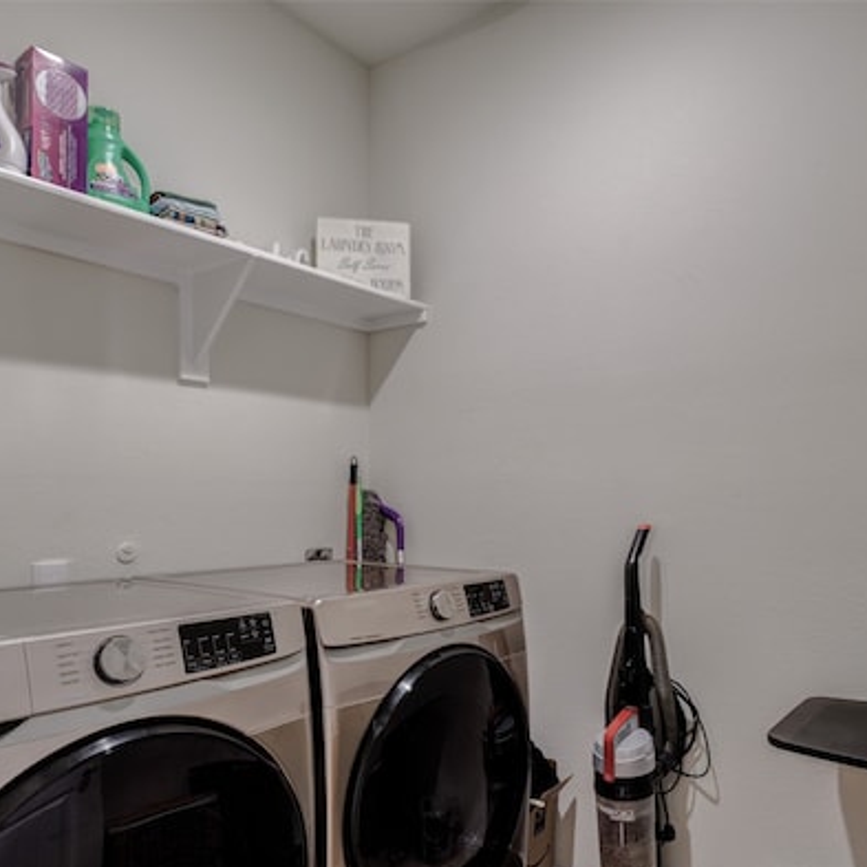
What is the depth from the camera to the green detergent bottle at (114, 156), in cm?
163.2
